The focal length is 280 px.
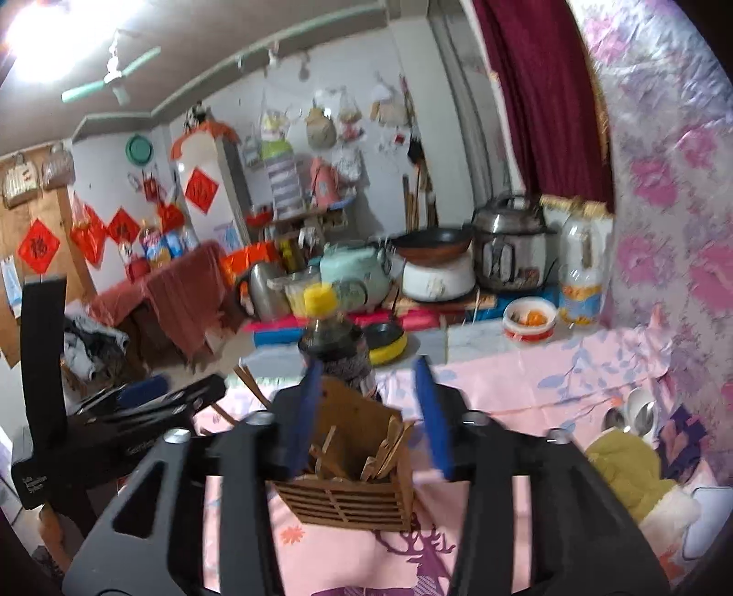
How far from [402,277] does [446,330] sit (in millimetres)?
291

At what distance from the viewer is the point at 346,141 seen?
206.6 centimetres

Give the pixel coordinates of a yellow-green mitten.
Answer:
(628, 472)

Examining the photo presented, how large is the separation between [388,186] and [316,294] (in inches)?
83.48

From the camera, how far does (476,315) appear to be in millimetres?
759

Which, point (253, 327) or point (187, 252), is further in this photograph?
point (187, 252)

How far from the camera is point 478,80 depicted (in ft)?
5.126

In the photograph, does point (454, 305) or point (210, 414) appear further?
point (454, 305)

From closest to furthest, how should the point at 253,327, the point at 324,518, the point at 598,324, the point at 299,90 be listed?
the point at 324,518
the point at 598,324
the point at 253,327
the point at 299,90

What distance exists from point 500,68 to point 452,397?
103.4cm

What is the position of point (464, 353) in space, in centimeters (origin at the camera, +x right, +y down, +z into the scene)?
(19.9, 12.3, 54.4)

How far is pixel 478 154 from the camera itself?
1.796 m

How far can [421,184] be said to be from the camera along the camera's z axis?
2.069 meters

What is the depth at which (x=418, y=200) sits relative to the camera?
2.150 m

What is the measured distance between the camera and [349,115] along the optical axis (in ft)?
6.450

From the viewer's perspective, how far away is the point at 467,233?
2.599 feet

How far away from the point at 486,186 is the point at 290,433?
2.136 metres

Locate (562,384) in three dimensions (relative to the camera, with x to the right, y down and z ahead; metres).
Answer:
(0.328, 0.154, 0.374)
